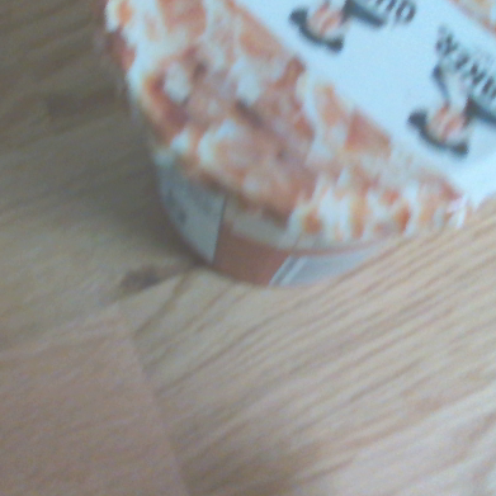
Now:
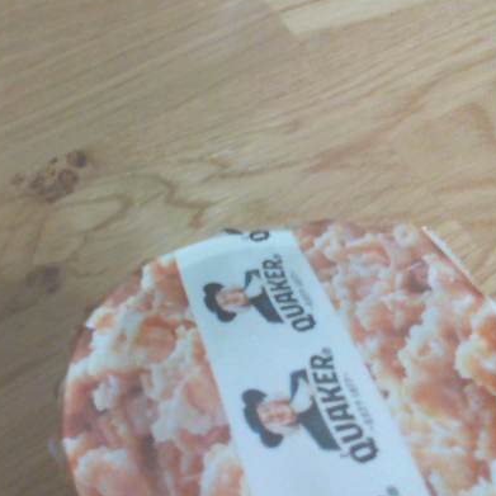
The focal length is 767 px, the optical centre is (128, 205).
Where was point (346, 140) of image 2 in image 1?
out of view
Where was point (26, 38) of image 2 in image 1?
out of view
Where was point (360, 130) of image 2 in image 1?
out of view
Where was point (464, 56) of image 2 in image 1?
out of view
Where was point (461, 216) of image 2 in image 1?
out of view
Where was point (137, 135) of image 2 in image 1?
out of view
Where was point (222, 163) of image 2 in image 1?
out of view
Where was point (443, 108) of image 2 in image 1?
out of view
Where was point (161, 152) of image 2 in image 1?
out of view
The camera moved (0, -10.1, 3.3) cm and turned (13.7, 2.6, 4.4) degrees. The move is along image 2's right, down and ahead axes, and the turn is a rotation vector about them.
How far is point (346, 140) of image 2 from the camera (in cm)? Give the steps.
In image 1: out of view, so can't triangulate
Depth ~ 31.9 cm
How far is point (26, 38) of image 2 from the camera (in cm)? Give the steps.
In image 1: out of view, so can't triangulate
Depth ~ 35.5 cm
